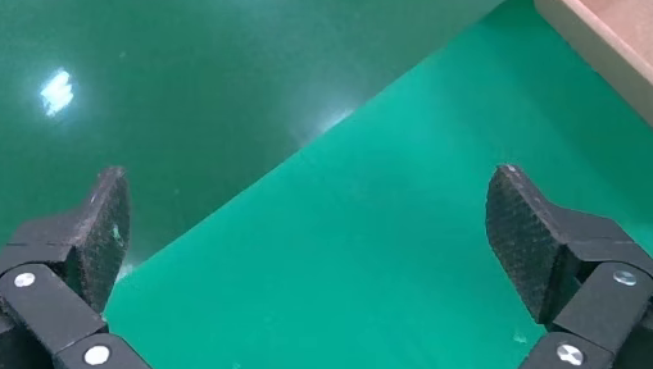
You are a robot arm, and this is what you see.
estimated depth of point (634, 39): 0.36 m.
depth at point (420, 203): 0.39 m.
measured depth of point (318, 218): 0.41 m.
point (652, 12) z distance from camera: 0.36 m.
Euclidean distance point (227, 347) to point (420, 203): 0.18 m.
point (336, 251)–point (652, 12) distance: 0.25 m.
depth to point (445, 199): 0.38 m.
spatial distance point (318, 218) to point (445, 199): 0.09 m.
